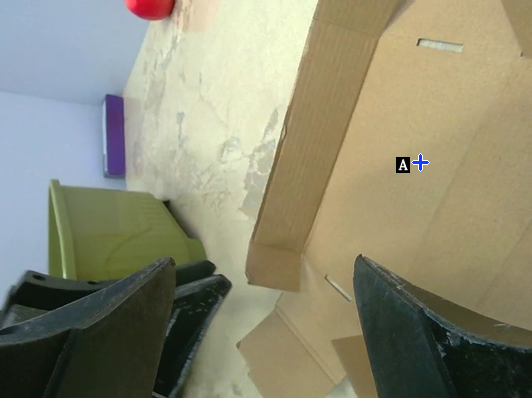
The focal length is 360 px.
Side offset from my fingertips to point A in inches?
3.8 to the right

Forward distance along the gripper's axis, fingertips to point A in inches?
3.3

